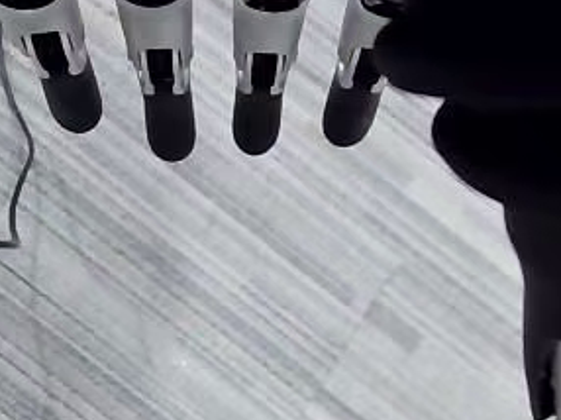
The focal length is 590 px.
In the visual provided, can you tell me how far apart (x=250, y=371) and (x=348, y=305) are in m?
0.126

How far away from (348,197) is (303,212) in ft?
0.187

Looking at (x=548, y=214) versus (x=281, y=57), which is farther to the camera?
(x=281, y=57)

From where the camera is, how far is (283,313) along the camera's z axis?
1.996 ft

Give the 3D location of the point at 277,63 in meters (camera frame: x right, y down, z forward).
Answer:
(-0.001, -0.040, 0.164)

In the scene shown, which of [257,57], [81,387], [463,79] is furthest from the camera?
[81,387]

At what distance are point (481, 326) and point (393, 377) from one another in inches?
4.81

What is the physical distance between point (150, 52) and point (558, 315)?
0.123m

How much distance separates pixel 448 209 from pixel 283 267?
8.38 inches

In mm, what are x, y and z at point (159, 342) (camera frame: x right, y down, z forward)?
(-117, 129, 572)

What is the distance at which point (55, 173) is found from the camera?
23.28 inches

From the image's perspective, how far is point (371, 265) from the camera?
2.115 ft

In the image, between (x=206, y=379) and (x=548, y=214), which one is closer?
(x=548, y=214)

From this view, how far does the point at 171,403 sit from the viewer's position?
0.559 metres

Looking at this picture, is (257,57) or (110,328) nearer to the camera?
(257,57)

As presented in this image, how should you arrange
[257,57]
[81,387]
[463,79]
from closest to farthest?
1. [463,79]
2. [257,57]
3. [81,387]

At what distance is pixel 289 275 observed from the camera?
2.036 feet

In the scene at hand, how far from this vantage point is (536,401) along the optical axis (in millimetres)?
79

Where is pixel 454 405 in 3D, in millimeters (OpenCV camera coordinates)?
(184, 208, 622)

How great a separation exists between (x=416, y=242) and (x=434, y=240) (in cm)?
2.3

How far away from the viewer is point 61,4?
5.09 inches

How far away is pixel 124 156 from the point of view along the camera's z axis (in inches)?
24.18

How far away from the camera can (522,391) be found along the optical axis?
64.5 cm
